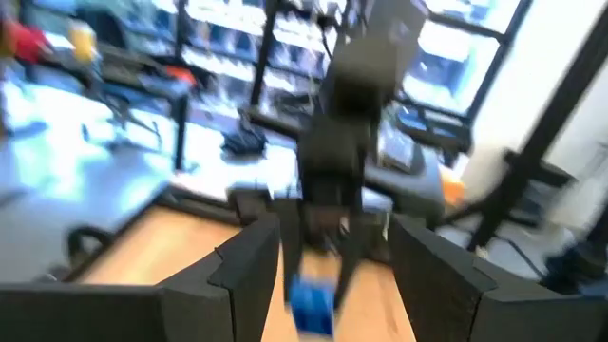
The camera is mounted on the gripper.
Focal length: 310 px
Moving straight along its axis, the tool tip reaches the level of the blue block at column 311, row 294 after 9 cm.
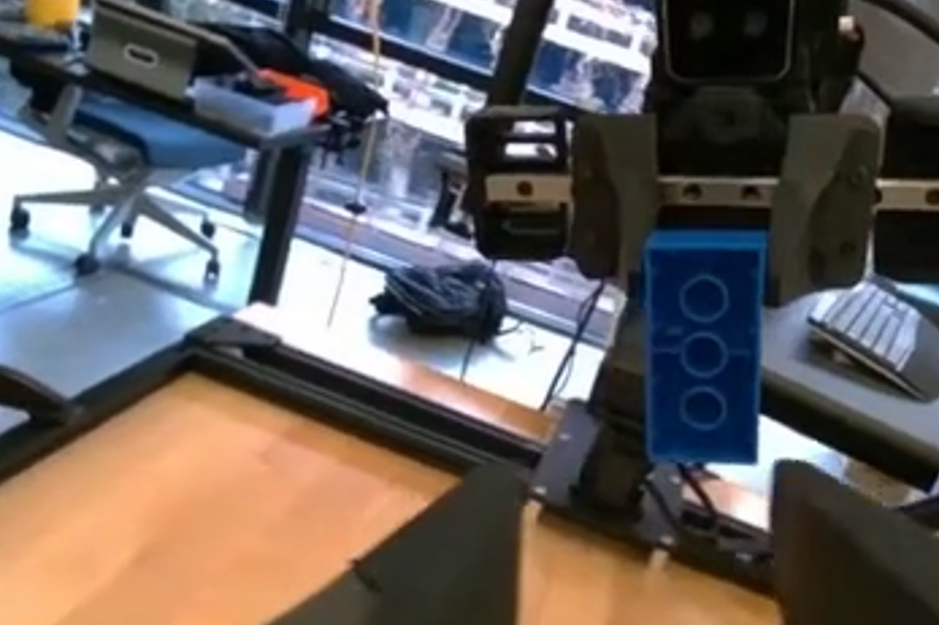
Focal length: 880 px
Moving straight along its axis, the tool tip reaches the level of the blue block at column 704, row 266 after 14 cm.
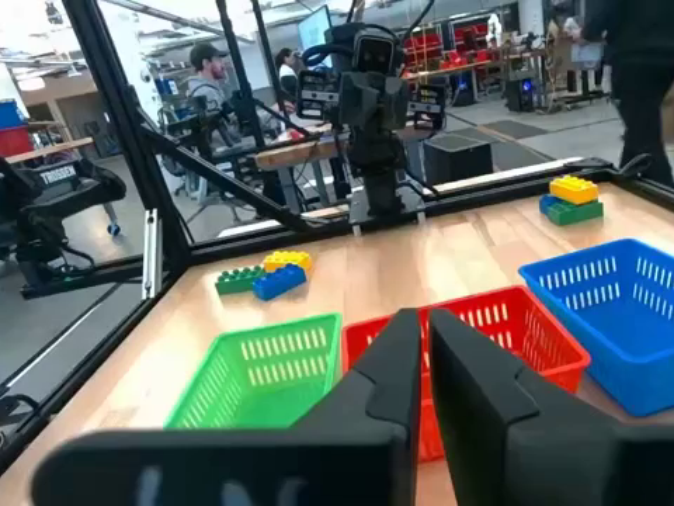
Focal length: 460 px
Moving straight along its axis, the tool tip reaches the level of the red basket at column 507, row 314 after 23 cm.
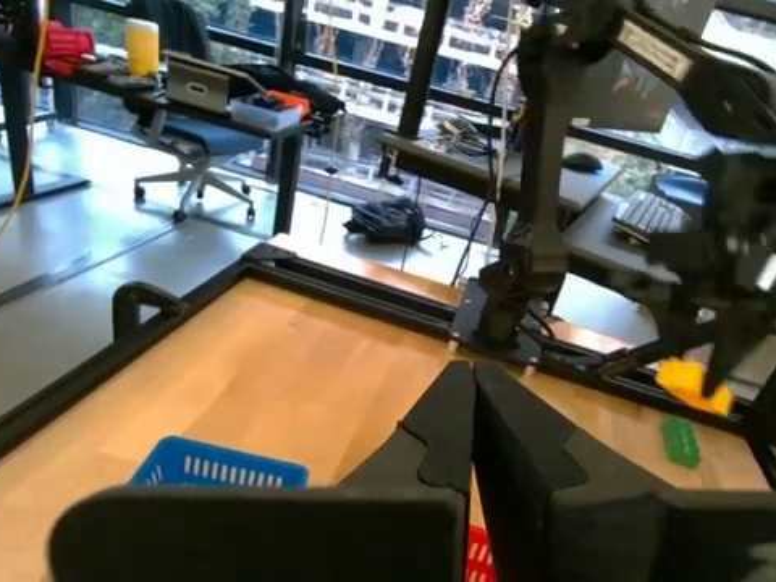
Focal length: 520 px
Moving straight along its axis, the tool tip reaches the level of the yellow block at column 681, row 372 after 32 cm.
